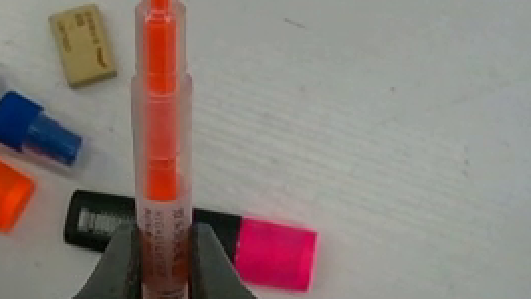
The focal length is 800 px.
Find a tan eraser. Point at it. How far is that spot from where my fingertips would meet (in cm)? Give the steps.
Where the fingertips would meet: at (168, 227), depth ≈ 14.9 cm
Tan eraser: at (81, 39), depth ≈ 34.6 cm
Forward = object depth - fingertip depth = 34.6 - 14.9 = 19.7 cm
Right of the fingertips ≈ -3.9 cm
Down from the fingertips ≈ -5.8 cm
Total distance = sqrt(forward^2 + right^2 + down^2) = sqrt(19.7^2 + (-3.9)^2 + (-5.8)^2) = 20.9 cm
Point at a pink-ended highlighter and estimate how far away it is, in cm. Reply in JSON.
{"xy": [273, 255], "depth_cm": 32.4}
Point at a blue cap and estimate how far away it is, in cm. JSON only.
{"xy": [23, 124], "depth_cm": 33.0}
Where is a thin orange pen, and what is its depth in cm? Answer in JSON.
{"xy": [162, 83], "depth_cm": 12.3}
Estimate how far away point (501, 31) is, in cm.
35.3
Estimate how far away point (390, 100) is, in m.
0.349
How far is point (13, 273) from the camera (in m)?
0.343
